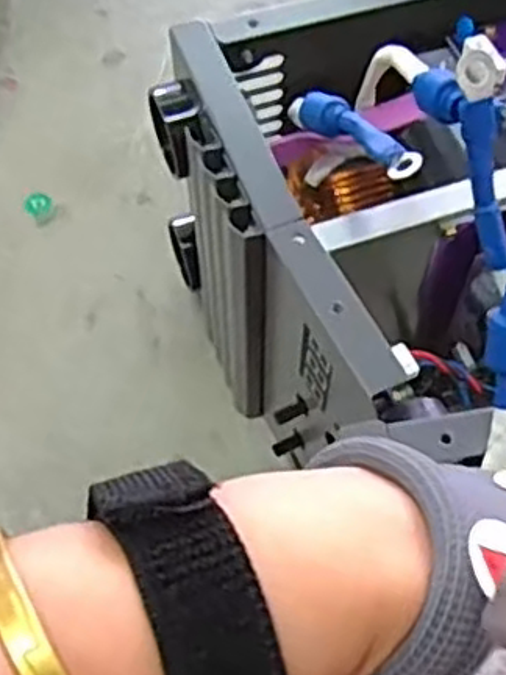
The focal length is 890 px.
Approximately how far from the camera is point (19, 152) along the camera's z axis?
52.6cm

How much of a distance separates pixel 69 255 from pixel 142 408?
0.103 meters

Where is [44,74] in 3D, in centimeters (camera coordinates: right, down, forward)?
(-12.7, -16.0, 55.9)

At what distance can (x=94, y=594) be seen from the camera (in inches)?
6.30

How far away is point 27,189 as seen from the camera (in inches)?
20.18

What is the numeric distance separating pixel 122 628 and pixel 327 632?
0.126 ft

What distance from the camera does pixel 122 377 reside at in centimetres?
45.4

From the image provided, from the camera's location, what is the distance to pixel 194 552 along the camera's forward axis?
0.550ft

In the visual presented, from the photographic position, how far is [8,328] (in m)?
0.469

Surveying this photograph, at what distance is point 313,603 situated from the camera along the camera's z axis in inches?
6.65

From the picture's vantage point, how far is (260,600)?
163 mm

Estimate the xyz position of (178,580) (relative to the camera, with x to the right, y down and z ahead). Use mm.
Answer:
(-13, 44, 163)

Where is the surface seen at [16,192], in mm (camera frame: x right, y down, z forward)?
(-132, -80, 512)

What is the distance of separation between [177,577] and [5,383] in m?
0.309

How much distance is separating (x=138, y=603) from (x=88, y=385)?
0.297 meters

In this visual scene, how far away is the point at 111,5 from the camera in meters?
0.592
